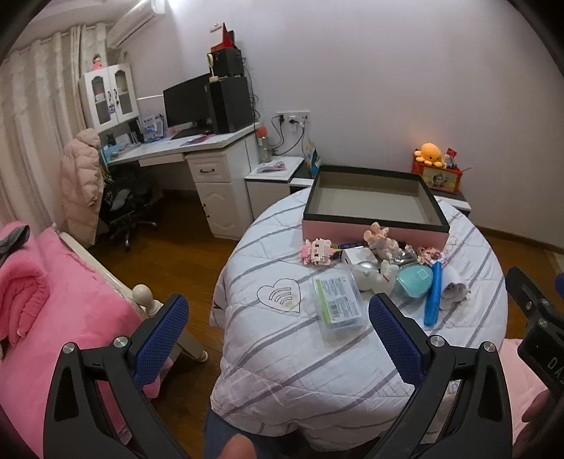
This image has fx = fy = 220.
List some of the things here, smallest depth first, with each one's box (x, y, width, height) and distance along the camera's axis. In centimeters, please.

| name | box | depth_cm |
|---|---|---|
| blue cylindrical tube | [424, 261, 18, 65] | 23.3 |
| clear plastic box | [312, 269, 55, 61] | 25.7 |
| teal round container | [393, 264, 40, 40] | 26.4 |
| white animal figurine | [351, 260, 48, 36] | 27.9 |
| pink plush toy | [363, 222, 36, 39] | 31.5 |
| white small box | [341, 247, 37, 19] | 33.2 |
| pink plush toy | [300, 239, 35, 27] | 34.3 |
| pink black open box | [302, 165, 148, 85] | 48.6 |
| orange octopus plush | [414, 143, 32, 25] | 99.5 |
| black computer tower | [211, 48, 33, 30] | 101.7 |
| black computer tower | [206, 77, 48, 57] | 118.3 |
| black computer monitor | [163, 74, 47, 55] | 136.9 |

